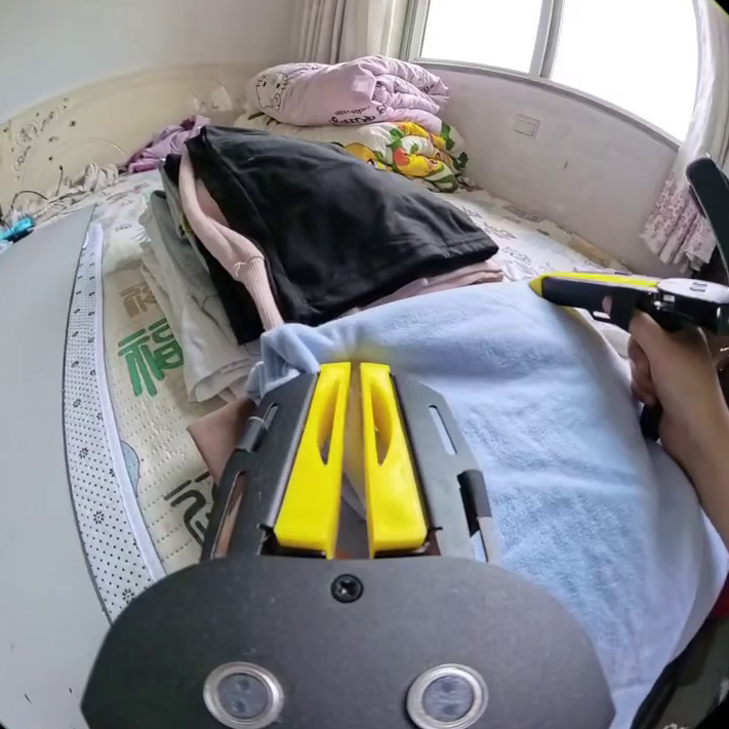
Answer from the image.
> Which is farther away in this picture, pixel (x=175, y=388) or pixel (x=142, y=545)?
Pixel (x=175, y=388)
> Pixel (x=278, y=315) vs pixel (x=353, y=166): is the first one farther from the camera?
Nope
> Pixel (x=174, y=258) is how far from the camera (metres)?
About 0.303m
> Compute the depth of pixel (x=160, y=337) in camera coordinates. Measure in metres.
About 0.297m
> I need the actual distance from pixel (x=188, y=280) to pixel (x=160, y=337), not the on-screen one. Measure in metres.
About 0.081m
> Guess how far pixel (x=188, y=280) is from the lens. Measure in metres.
About 0.280m
